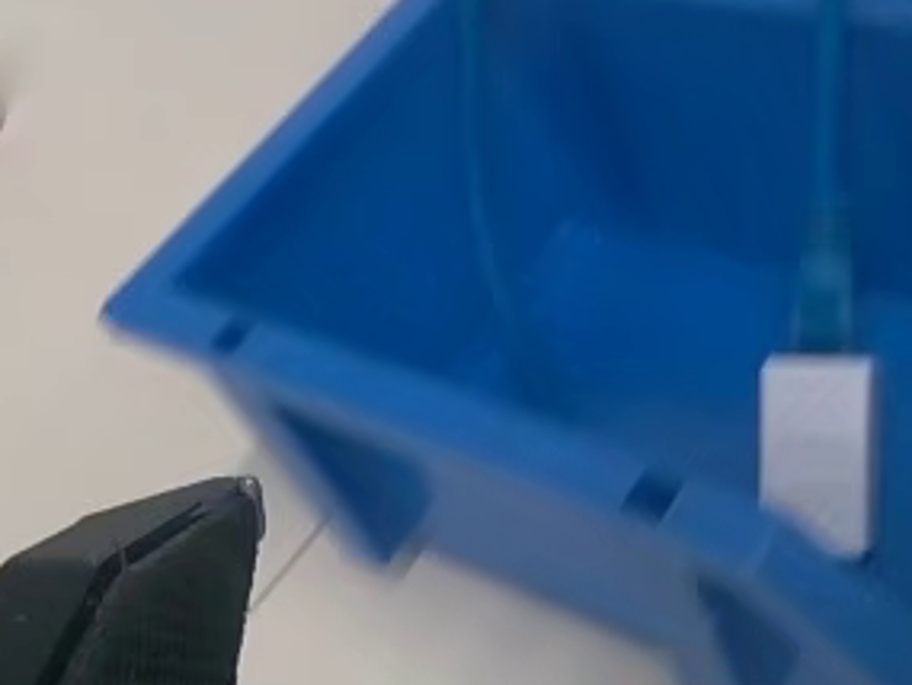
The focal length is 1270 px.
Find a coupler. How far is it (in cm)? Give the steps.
Location: (814, 446)
Edges: (760, 457), (872, 457)
Size in pixels = 872 − 760 = 112 px
Physical size ≈ 2.2 cm
Depth = focal length × physical size ÷ size in pixels = 1270 × 2.2 ÷ 112 = 24.9 cm
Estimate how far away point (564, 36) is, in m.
0.293
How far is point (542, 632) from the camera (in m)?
0.275
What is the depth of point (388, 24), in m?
0.286
